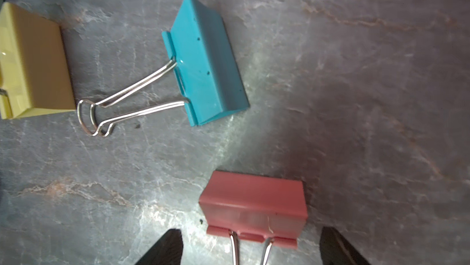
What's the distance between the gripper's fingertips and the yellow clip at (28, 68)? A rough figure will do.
Looks like 14 cm.
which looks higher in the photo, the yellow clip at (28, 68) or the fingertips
In the photo, the yellow clip at (28, 68) appears higher than the fingertips.
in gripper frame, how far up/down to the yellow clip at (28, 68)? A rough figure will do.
Shift 7 cm up.
